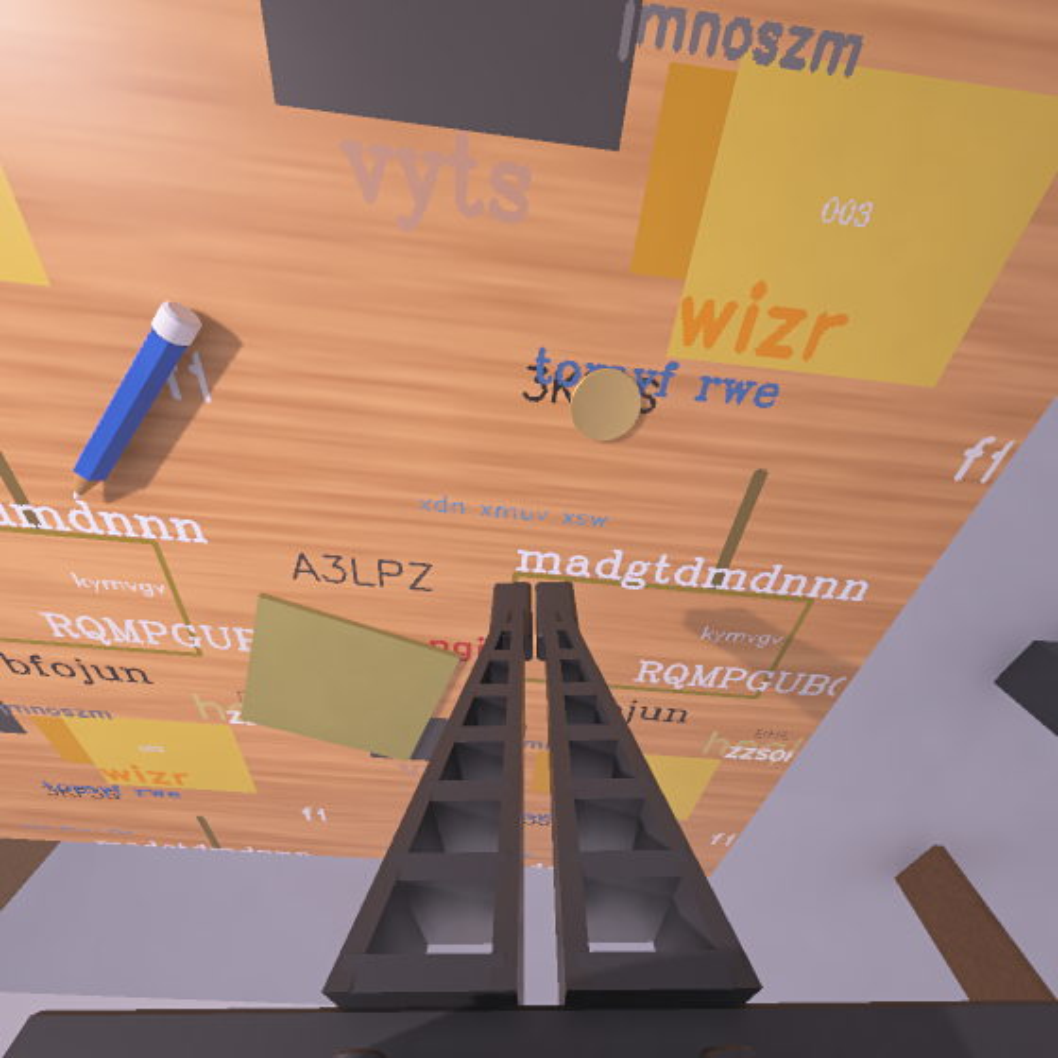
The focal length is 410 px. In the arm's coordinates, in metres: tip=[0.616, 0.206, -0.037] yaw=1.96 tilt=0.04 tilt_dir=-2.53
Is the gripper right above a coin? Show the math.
Coin: pixel (605, 405)
Going straight down, the gripper lands at: (533, 515)
Gap right in the image ~ 0.025 m
Gap up in the image ~ 0.043 m
Image right, in the arm's axes = (cos(yaw), sin(yaw)) = (cos(1.96), sin(1.96)) = (-0.379, 0.925)
Image up, in the arm's axes = (-sin(yaw), cos(yaw)) = (-0.925, -0.379)
Move = gap right * image right + gap up * image up = 0.025 * (-0.379, 0.925) + 0.043 * (-0.925, -0.379) = (-0.049, 0.007) m
Goal = tip + move = (0.616, 0.206) + (-0.049, 0.007) = (0.567, 0.213) m
Length of the move = sqrt((-0.049)**2 + 0.007**2) = 0.049 m
Lined up (within 0.02 m)? 0.049 >= 0.02, so no
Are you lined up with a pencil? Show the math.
Pencil: pixel (136, 393)
Going straight down, the gripper lands at: (533, 515)
Gap right in the image ~ -0.126 m
Gap up in the image ~ 0.052 m
Image right, in the arm's axes = (cos(yaw), sin(yaw)) = (cos(1.96), sin(1.96)) = (-0.379, 0.925)
Image up, in the arm's axes = (-sin(yaw), cos(yaw)) = (-0.925, -0.379)
Move = gap right * image right + gap up * image up = -0.126 * (-0.379, 0.925) + 0.052 * (-0.925, -0.379) = (0.000, -0.136) m
Goal = tip + move = (0.616, 0.206) + (0.000, -0.136) = (0.616, 0.070) m
Length of the move = sqrt(0.000**2 + (-0.136)**2) = 0.136 m
Lined up (within 0.02 m)? 0.136 >= 0.02, so no
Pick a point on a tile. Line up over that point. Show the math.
Tile: pixel (341, 679)
Going straight down, the gripper lands at: (533, 515)
Gap right in the image ~ -0.098 m
Gap up in the image ~ -0.089 m
Image right, in the arm's axes = (cos(yaw), sin(yaw)) = (cos(1.96), sin(1.96)) = (-0.379, 0.925)
Image up, in the arm's axes = (-sin(yaw), cos(yaw)) = (-0.925, -0.379)
Move = gap right * image right + gap up * image up = -0.098 * (-0.379, 0.925) + (-0.089) * (-0.925, -0.379) = (0.119, -0.057) m
Goal = tip + move = (0.616, 0.206) + (0.119, -0.057) = (0.735, 0.149) m
Length of the move = sqrt(0.119**2 + (-0.057)**2) = 0.132 m
Lined up already (within 0.02 m)? 0.132 >= 0.02, so no
